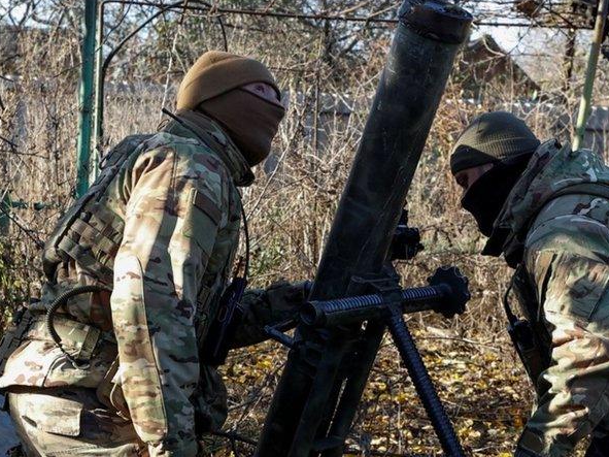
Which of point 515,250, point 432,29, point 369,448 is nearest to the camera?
point 432,29

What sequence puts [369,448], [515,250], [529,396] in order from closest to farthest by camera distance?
[515,250]
[369,448]
[529,396]

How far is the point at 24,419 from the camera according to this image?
2.77 meters

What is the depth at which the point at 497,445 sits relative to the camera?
4.99m

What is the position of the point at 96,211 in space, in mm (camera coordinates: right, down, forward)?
(-606, -48, 2745)

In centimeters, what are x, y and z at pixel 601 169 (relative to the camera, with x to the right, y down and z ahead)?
(93, -19, 285)

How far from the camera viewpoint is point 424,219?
24.3 feet

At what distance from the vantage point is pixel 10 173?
5.71 meters

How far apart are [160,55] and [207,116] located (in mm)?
8428

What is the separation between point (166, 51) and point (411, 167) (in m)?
6.69

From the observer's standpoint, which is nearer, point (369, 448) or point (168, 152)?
point (168, 152)

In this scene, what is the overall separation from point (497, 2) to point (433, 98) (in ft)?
16.0

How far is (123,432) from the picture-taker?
2689mm

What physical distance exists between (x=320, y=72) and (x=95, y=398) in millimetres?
3969

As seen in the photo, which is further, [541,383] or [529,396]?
[529,396]

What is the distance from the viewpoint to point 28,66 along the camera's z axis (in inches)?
274

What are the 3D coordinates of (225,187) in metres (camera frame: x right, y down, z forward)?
(-0.23, -0.12, 2.69)

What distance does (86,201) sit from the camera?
2790 millimetres

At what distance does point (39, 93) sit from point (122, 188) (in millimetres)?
3950

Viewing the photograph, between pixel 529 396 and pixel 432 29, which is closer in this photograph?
pixel 432 29

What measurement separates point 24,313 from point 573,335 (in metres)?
1.69

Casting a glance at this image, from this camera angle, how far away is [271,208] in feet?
20.4

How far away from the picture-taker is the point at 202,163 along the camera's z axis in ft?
8.63
